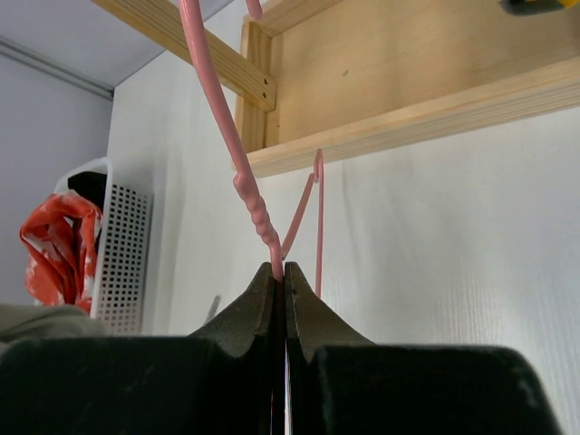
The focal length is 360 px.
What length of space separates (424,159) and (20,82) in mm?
914

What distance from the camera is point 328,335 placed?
7.9 cm

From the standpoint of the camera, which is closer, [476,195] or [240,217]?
[476,195]

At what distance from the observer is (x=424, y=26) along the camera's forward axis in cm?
38.4

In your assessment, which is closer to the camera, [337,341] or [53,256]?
[337,341]

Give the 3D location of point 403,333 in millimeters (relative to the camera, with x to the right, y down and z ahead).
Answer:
(111, 110, 346)

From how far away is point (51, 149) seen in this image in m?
0.841

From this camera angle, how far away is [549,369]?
272 millimetres

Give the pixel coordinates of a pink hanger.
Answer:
(243, 174)

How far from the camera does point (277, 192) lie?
485 millimetres

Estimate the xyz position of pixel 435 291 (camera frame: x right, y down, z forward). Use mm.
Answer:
(138, 67, 335)

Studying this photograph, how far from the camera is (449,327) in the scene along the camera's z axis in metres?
0.322

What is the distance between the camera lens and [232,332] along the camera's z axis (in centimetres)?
8.0

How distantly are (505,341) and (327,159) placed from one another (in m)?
0.260

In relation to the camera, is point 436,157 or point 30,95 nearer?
point 436,157

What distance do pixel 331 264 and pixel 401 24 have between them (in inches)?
11.29

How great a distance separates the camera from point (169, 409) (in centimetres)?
3.0

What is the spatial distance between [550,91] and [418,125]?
102 millimetres
